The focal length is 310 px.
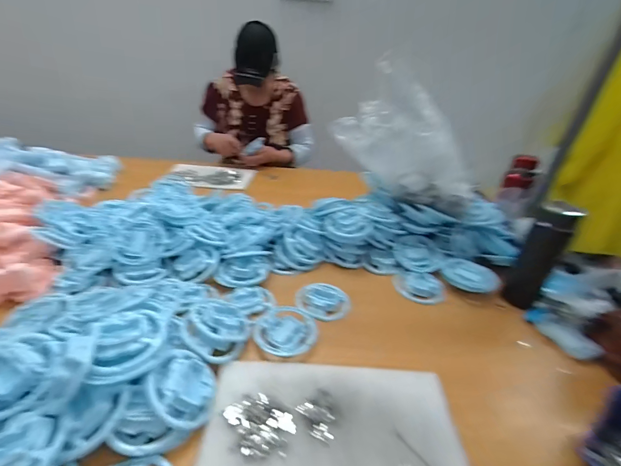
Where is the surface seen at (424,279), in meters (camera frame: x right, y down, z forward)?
(0.249, 0.103, 0.681)

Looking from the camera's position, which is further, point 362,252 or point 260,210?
point 260,210

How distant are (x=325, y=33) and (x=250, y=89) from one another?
554mm

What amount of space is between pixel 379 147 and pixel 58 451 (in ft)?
2.578

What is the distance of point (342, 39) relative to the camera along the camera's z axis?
1.396m

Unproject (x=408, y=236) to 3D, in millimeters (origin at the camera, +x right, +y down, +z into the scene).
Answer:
(236, 9, 751)

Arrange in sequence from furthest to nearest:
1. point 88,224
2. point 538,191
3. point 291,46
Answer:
point 291,46, point 538,191, point 88,224

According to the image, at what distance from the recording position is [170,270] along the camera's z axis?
654mm

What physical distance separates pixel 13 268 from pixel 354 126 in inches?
29.96

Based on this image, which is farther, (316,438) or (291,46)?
(291,46)

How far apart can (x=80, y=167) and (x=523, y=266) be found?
49.14 inches

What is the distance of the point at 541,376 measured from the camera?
500 mm

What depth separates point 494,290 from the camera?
65.4 centimetres

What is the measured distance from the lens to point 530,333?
1.864 ft

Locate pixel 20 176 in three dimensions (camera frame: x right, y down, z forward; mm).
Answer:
(-754, -148, 809)

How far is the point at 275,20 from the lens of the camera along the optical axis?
1.605 metres

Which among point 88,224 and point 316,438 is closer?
point 316,438

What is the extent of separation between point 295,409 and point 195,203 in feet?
1.808

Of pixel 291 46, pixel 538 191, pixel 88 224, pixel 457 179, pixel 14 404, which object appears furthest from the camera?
pixel 291 46

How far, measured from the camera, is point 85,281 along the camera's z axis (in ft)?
2.009

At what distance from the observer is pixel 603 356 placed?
51.9cm

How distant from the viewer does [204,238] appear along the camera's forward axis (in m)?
0.677

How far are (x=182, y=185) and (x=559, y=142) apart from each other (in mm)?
1068
